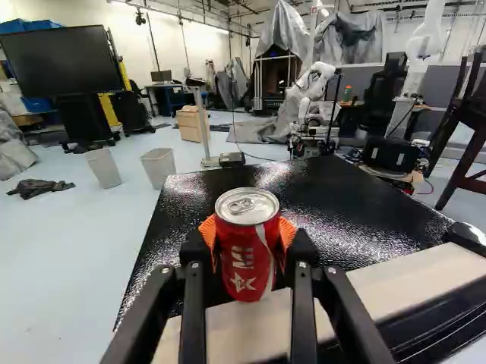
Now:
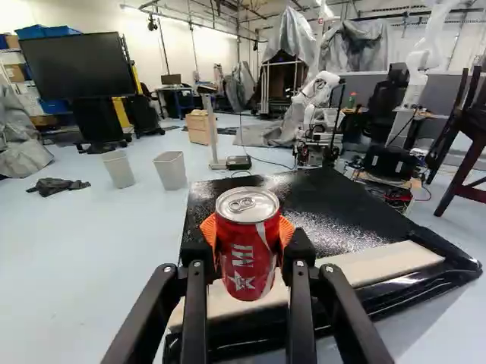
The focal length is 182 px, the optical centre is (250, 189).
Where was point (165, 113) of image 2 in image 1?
[156, 111]
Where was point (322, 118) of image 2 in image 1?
[317, 112]
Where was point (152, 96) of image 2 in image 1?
[141, 93]
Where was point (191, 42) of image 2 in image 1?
[181, 37]
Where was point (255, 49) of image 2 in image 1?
[247, 45]
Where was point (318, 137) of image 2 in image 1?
[314, 131]
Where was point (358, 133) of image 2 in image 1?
[353, 127]
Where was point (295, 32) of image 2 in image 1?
[288, 26]
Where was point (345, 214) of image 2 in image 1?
[359, 209]
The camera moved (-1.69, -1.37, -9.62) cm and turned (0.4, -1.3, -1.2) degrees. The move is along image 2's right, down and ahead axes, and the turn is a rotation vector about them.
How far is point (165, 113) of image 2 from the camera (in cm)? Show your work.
In image 1: (156, 111)
Lens distortion: small
With the camera's turn undone = (156, 111) rotated by (-0.4, 1.3, 1.2) degrees = (163, 111)
Parallax in x = 163 - 165 = -2 px, too small to triangulate
Depth by eye: about 661.9 cm
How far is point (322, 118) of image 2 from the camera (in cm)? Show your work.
In image 1: (317, 112)
Lens distortion: small
With the camera's turn undone = (317, 112) rotated by (-0.4, 1.3, 1.2) degrees = (323, 114)
Parallax in y = 114 - 118 = -4 px, too small to triangulate
Depth by eye: about 243.9 cm
